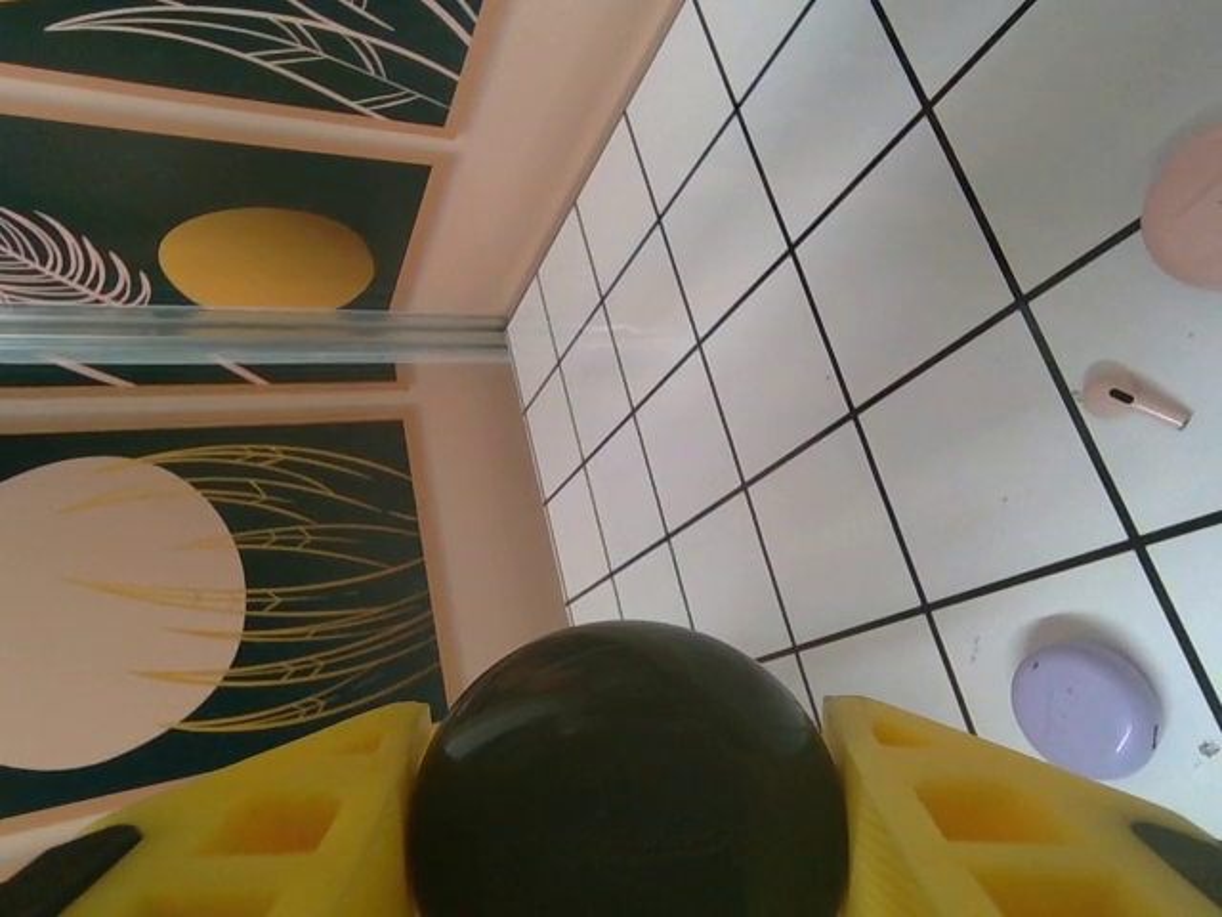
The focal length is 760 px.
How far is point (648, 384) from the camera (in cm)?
55.3
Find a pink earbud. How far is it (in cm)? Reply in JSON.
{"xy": [1133, 398], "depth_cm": 25.2}
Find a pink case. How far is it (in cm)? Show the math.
Position in the image: (1188, 201)
Opposite edges: (1180, 144), (1180, 281)
Span in the image = 281 - 144 = 137 px
True span ≈ 4.3 cm
Distance from the camera = focal length · true span / span in the image = 760 · 4.3 / 137 = 23.9 cm
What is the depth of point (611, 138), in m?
0.577
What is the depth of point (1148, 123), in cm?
25.2
